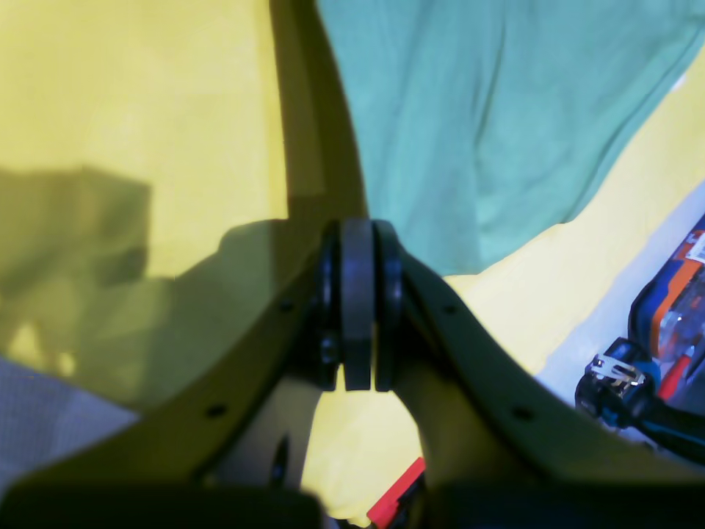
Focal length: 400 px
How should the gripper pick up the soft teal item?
Pinch a fold or edge of the fabric gently and lift it slowly.
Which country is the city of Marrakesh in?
Marrakesh is in Morocco.
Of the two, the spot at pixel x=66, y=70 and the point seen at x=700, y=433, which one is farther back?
the point seen at x=700, y=433
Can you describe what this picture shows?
A dark gripper reaches down over a yellow surface towards a piece of teal fabric, with some dark, red and orange equipment at the lower right.
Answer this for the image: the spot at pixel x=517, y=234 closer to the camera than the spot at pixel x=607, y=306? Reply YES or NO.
YES
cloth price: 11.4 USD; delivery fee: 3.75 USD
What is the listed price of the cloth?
11.4 USD
